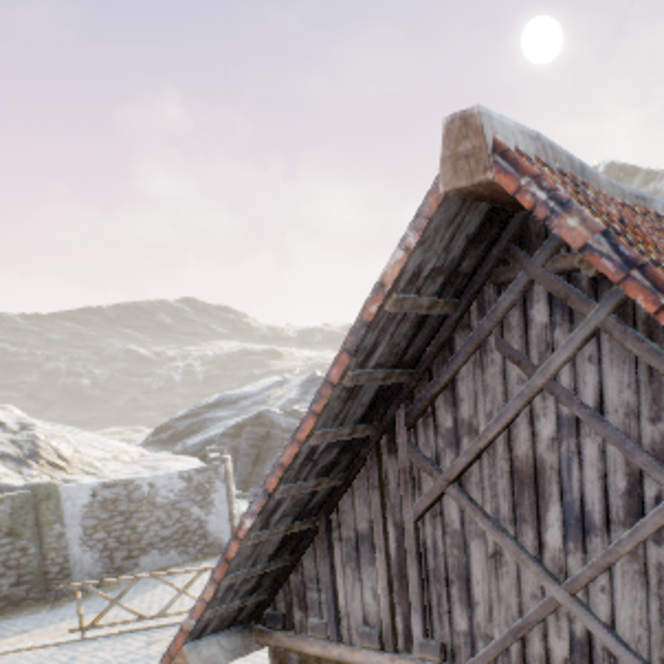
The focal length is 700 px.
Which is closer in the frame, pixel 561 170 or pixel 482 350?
pixel 561 170

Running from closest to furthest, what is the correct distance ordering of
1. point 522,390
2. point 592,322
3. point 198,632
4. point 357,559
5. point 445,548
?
point 592,322 < point 522,390 < point 445,548 < point 357,559 < point 198,632

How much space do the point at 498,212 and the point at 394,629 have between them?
2699 mm

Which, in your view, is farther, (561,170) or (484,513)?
(484,513)

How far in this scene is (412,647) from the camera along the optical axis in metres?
4.31

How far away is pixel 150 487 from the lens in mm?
22739

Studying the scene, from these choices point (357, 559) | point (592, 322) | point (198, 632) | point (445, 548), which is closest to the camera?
point (592, 322)

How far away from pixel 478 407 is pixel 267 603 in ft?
8.12

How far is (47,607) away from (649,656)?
19.1m

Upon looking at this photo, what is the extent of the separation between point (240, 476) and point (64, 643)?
62.6ft

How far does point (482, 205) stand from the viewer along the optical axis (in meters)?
3.61

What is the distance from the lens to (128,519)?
2206 centimetres

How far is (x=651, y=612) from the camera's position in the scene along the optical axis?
126 inches

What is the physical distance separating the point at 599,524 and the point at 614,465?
0.34m

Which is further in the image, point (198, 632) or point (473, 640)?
point (198, 632)

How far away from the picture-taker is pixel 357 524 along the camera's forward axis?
15.3 ft

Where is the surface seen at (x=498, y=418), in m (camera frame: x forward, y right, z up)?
(3.86, 0.94, -0.49)

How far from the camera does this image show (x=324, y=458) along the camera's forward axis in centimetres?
438

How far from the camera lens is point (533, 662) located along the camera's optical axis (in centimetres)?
368

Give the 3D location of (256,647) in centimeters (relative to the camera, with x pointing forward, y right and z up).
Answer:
(535, -60, -248)

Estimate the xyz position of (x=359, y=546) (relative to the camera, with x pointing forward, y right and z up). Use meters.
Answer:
(4.65, 0.19, -1.46)

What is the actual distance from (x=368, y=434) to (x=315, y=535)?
99 cm

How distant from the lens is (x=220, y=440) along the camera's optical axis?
36.8 metres
